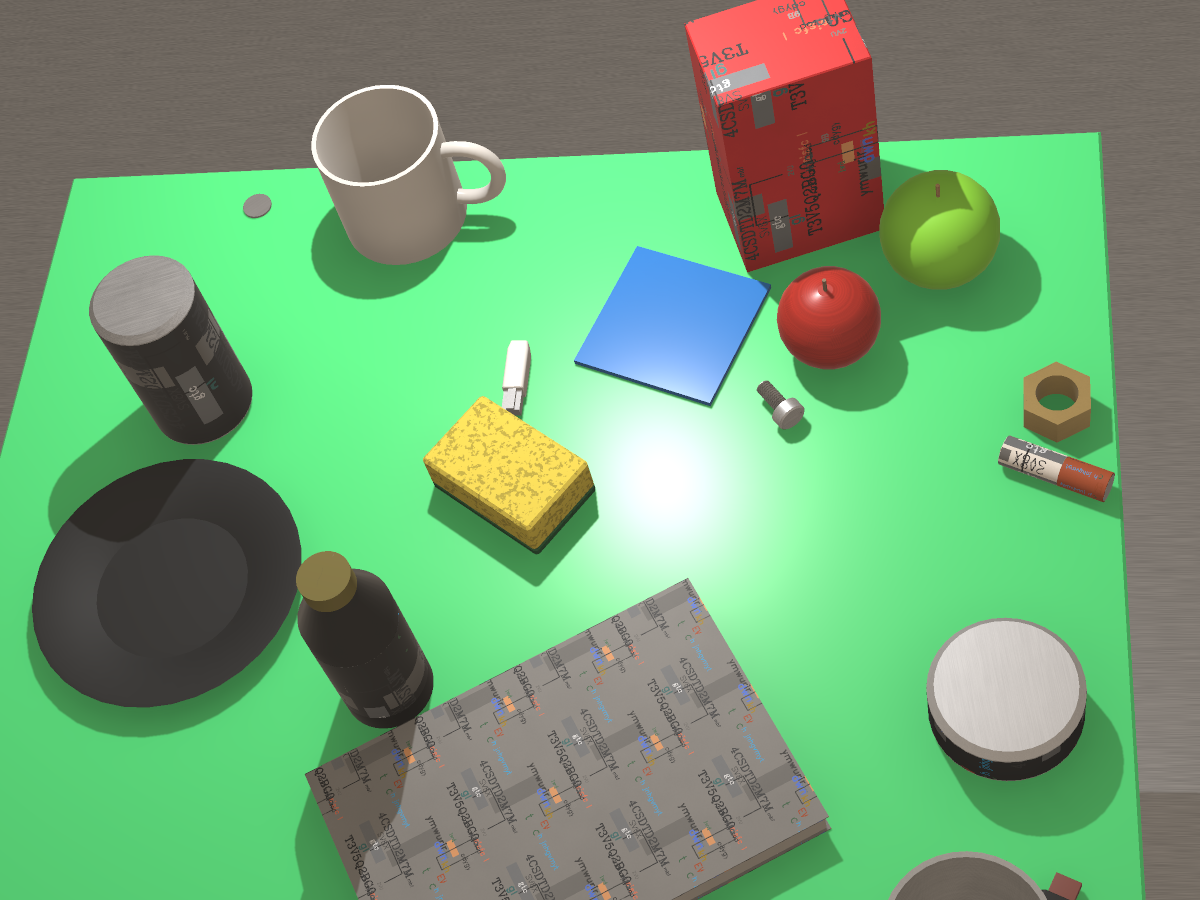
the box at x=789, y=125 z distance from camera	1.2 m
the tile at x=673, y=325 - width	0.1 m
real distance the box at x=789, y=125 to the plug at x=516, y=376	0.2 m
